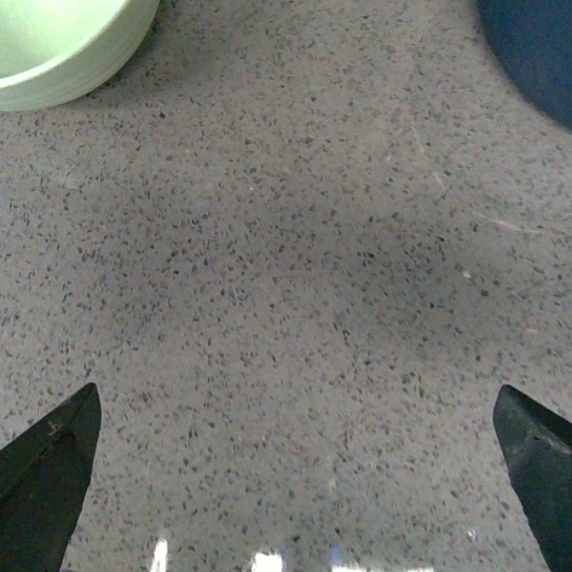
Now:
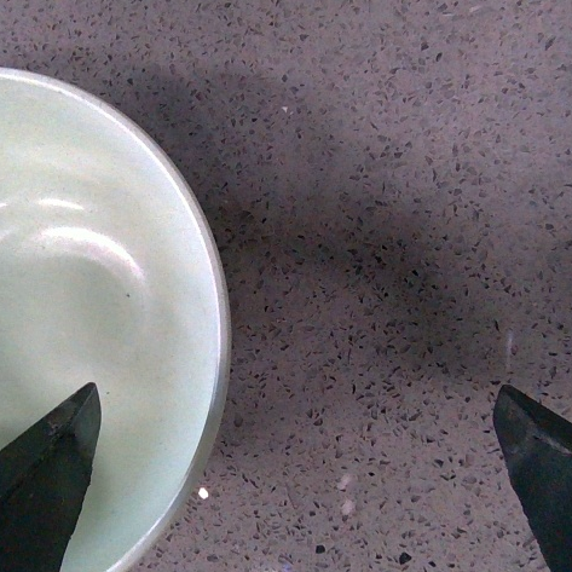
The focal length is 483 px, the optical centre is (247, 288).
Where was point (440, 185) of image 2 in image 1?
out of view
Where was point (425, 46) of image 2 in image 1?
out of view
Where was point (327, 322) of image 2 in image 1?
out of view
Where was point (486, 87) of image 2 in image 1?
out of view
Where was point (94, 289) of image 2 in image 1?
out of view
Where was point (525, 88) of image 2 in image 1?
out of view
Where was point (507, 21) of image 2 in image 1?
out of view
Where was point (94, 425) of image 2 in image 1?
on the gripper
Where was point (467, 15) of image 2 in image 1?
out of view
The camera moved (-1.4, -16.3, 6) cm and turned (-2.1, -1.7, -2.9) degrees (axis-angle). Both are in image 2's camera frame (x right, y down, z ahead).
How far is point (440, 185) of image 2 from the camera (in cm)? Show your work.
In image 1: out of view, so can't triangulate
Estimated depth ≈ 15.8 cm
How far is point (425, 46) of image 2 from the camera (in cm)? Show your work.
In image 1: out of view, so can't triangulate
Estimated depth ≈ 16.2 cm
